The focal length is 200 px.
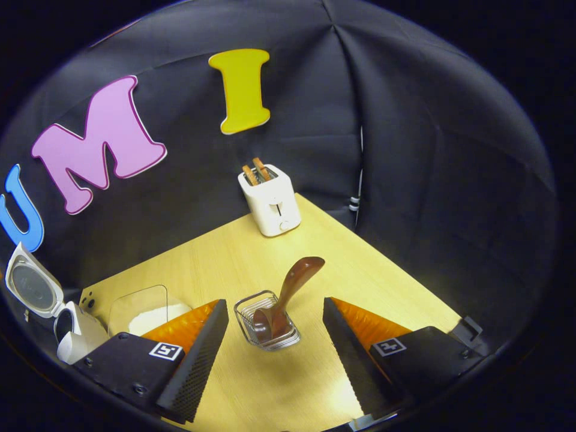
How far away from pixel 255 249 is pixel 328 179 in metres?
0.396

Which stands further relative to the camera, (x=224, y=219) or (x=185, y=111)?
(x=224, y=219)

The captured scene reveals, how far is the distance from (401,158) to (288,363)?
0.641 m

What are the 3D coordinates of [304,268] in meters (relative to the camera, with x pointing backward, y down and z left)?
(-0.192, 0.061, -0.018)

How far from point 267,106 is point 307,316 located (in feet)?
2.023

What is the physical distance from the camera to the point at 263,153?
600 mm

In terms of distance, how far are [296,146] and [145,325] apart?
0.745 meters

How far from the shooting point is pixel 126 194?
0.385m

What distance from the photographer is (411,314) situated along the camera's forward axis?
0.865ft

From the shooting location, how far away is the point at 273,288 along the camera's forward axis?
400 mm

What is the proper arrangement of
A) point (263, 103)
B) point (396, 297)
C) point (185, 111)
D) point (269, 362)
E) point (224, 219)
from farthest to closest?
point (224, 219), point (263, 103), point (185, 111), point (396, 297), point (269, 362)

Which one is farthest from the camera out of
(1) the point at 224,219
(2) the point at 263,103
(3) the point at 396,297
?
(1) the point at 224,219

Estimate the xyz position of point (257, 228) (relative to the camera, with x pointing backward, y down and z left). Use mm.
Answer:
(-605, 44, 98)

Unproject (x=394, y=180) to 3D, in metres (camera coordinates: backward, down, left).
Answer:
(-0.552, -0.132, -0.349)

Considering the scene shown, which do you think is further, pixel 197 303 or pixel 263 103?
pixel 263 103

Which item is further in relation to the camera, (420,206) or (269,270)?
(420,206)

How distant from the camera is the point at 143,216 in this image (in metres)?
0.464

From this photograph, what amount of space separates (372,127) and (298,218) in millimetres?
415

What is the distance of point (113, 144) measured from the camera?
0.279m

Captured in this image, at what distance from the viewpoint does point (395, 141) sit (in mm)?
478

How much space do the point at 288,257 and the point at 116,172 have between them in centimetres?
50.8

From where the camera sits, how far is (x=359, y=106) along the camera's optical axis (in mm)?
521

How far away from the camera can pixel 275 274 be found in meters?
0.435
